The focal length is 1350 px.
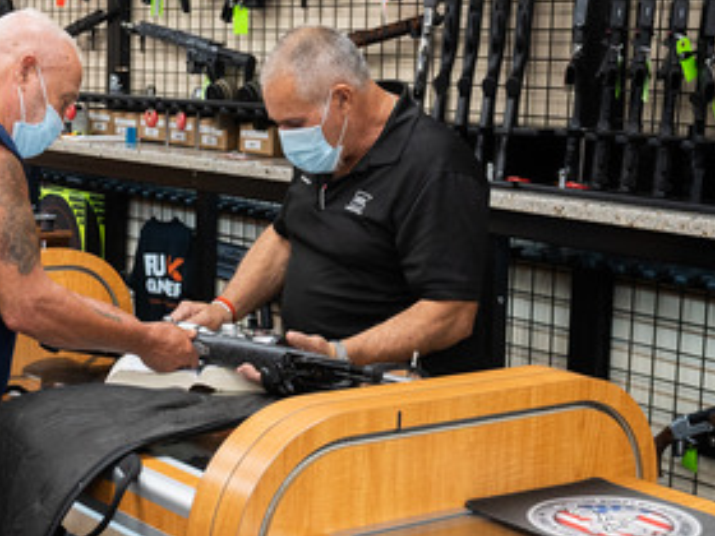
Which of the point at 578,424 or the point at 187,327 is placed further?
the point at 187,327

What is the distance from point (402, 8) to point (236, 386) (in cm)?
300

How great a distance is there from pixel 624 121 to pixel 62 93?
209 centimetres

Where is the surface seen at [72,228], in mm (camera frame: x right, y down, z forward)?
(-932, -130, 4364)

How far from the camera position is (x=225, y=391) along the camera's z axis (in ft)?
6.59

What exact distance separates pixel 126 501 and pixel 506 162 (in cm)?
259

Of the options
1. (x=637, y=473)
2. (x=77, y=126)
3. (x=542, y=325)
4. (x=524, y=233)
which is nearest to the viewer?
(x=637, y=473)

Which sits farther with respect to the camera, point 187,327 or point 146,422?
point 187,327

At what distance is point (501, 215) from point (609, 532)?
2284mm

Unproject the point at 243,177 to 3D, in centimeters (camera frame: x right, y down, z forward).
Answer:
(-39, -31, 454)

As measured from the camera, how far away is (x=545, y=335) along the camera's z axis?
449 centimetres

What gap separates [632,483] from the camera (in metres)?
1.81

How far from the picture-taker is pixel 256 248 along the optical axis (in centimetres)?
295

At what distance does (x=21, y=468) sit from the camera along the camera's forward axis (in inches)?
73.0

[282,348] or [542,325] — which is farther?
[542,325]

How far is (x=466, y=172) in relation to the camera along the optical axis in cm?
264

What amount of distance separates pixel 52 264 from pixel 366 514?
1.48 m

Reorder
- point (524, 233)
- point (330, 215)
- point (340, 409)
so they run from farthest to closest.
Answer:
point (524, 233) → point (330, 215) → point (340, 409)

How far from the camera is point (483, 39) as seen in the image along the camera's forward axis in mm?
4481

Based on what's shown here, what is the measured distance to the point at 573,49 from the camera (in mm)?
4041

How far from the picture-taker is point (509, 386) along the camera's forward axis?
1.69 metres

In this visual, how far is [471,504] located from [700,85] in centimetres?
226

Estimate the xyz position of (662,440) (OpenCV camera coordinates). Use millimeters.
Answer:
(719, 405, 3261)
